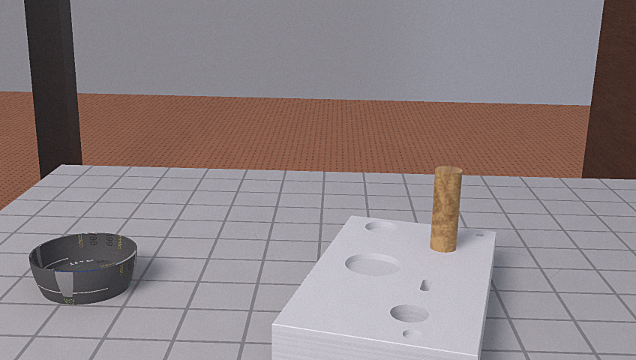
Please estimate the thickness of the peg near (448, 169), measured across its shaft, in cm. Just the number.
2.1
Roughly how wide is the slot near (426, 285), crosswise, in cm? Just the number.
0.7
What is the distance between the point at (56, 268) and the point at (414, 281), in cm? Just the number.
28.7
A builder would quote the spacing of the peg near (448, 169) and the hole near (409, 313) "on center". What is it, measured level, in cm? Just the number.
12.2
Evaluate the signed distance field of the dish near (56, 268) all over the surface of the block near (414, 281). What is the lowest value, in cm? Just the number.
13.9
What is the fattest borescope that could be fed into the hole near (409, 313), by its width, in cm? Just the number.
2.5
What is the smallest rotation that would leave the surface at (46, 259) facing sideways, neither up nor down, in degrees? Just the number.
13
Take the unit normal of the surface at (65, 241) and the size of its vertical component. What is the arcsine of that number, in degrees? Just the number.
5
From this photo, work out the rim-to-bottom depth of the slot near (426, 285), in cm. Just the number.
0.7
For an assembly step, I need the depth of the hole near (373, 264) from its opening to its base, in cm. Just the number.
0.5
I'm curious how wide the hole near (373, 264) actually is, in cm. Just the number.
4.3
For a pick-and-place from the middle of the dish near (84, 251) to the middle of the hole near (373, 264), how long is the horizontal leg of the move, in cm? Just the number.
22.4
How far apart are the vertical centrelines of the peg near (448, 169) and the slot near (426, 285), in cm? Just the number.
7.5
